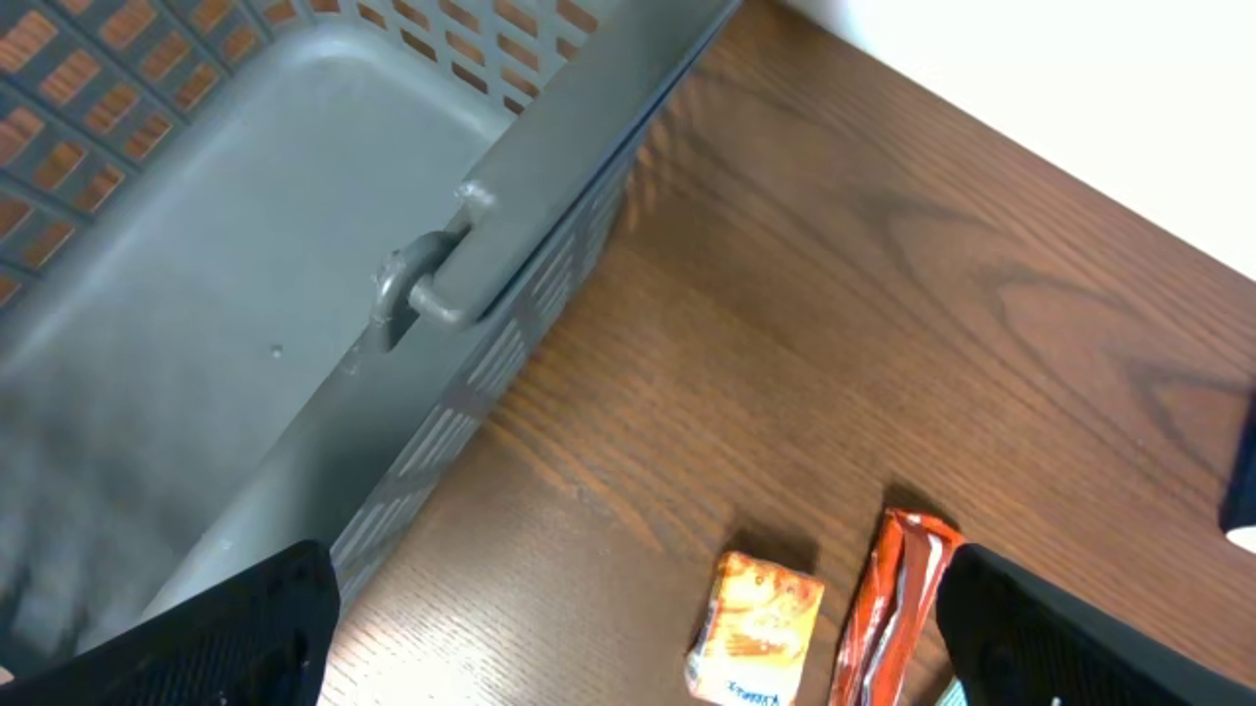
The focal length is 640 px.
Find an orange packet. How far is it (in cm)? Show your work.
Location: (748, 655)
Opposite edges: (707, 622), (806, 653)
Size in pixels = √((806 - 707)² + (653 - 622)²) = 104 px
True size ≈ 5.3 cm
Distance from the camera = focal length · true size / size in pixels = 640 · 5.3 / 104 = 32.6 cm
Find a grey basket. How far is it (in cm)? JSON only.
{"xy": [256, 144], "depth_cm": 34.0}
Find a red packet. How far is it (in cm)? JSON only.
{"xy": [917, 542], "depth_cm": 34.7}
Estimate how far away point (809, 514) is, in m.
0.368
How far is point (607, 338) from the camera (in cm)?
38.1
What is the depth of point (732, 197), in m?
0.404
